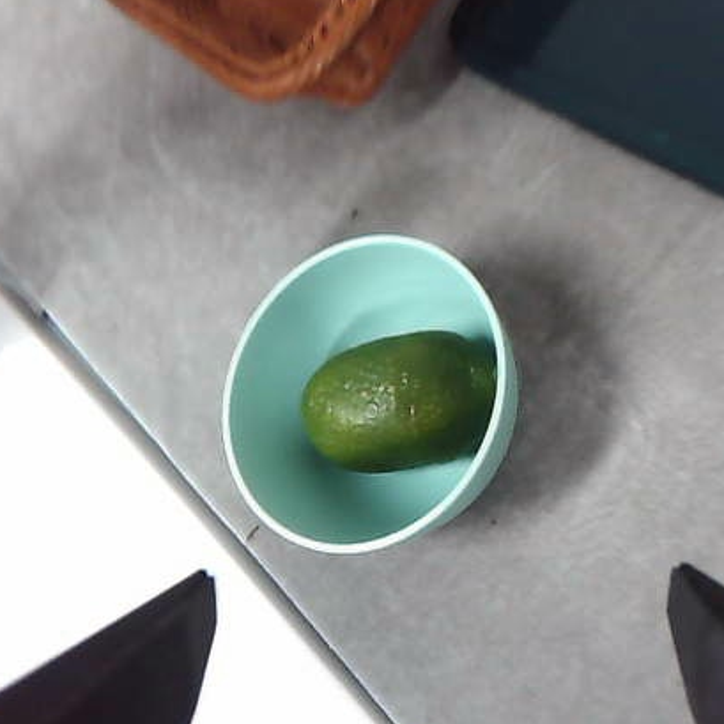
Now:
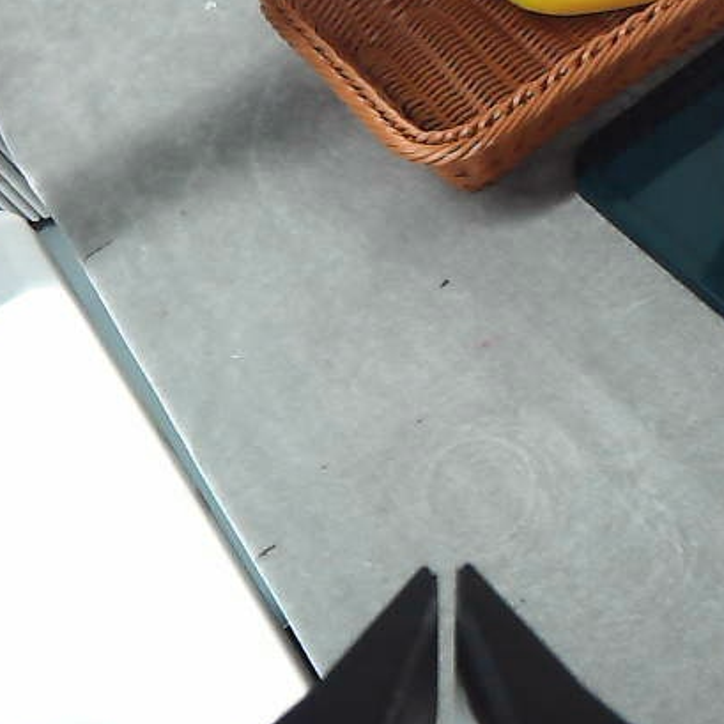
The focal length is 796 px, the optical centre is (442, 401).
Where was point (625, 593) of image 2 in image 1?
[591, 488]
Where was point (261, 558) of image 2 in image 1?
[250, 541]
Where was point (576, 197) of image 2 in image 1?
[465, 74]
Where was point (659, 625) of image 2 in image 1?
[630, 512]
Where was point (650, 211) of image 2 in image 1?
[539, 62]
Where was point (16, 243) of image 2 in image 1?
out of view
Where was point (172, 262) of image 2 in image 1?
[110, 275]
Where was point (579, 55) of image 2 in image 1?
out of view
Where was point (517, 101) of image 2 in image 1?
out of view
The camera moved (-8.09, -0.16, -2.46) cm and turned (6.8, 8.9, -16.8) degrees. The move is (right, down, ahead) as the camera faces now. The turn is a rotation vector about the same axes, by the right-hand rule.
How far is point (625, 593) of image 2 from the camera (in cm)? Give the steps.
Same point in image 1: (591, 488)
Lens distortion: small
Corrected for the turn = (591, 488) rotated by (-6.8, -8.9, 16.8) degrees = (424, 604)
Parallax in x = 424 - 625 = -201 px
Pixels from centre = 424 - 442 = -18 px
Depth = (focal length * move right - pixels from centre * move ahead) / parallax = (796 * (-8.09) - (-18) * (-2.46)) / (-201) = (-6439.64 - 44.28) / (-201) = -6483.92 / (-201) = 32.3 cm
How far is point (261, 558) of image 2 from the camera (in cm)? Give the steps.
Same point in image 1: (250, 541)
Lens distortion: small
Corrected for the turn = (250, 541) rotated by (-6.8, -8.9, 16.8) degrees = (58, 564)
Parallax in x = 58 - 261 = -203 px
Pixels from centre = 58 - 442 = -384 px
Depth = (focal length * move right - pixels from centre * move ahead) / parallax = (796 * (-8.09) - (-384) * (-2.46)) / (-203) = (-6439.64 - 944.64) / (-203) = -7384.28 / (-203) = 36.4 cm
